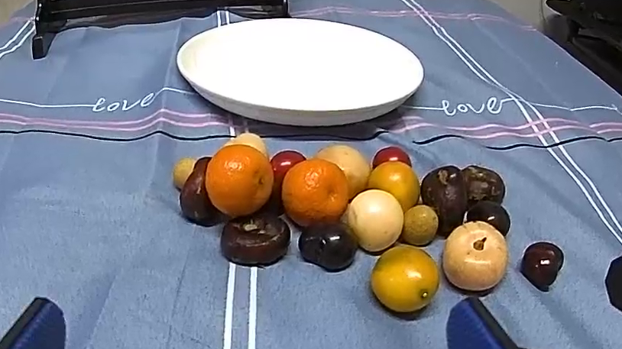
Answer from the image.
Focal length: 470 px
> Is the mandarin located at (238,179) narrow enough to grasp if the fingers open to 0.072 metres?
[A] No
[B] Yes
[B] Yes
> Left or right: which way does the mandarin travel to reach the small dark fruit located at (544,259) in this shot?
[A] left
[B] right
[B] right
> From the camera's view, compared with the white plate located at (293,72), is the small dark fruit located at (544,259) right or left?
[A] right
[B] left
[A] right
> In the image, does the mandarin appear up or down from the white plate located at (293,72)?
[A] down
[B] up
[A] down
